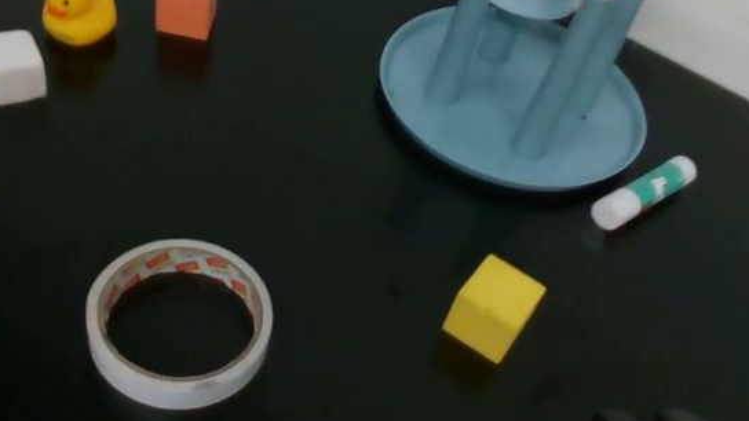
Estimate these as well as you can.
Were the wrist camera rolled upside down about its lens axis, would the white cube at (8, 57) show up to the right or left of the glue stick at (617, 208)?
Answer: Right.
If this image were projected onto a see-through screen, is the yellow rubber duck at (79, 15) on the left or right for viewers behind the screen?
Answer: Right.
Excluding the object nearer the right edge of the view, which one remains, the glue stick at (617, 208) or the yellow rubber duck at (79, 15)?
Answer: The yellow rubber duck.
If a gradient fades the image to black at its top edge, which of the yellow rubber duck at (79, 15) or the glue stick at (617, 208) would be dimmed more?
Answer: The yellow rubber duck.
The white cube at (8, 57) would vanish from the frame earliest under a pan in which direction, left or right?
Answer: Right.
